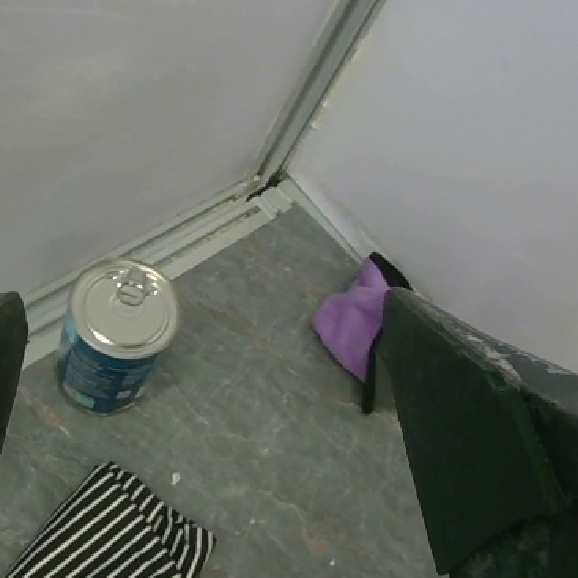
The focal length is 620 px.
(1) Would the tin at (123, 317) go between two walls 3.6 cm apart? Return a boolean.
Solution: False
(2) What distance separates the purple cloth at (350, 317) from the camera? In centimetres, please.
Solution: 59.1
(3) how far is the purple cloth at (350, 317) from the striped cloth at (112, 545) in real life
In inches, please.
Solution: 11.6
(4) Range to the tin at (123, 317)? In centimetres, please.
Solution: 45.1
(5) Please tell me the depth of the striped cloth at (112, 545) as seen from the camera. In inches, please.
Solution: 16.6
